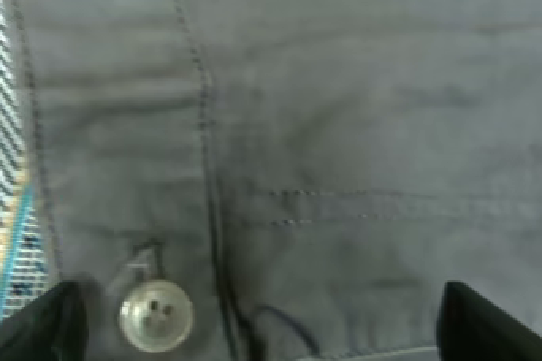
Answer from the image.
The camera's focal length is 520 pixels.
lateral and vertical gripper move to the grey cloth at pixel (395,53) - Right by 4.0 cm; up by 2.2 cm
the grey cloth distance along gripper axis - 8.3 cm
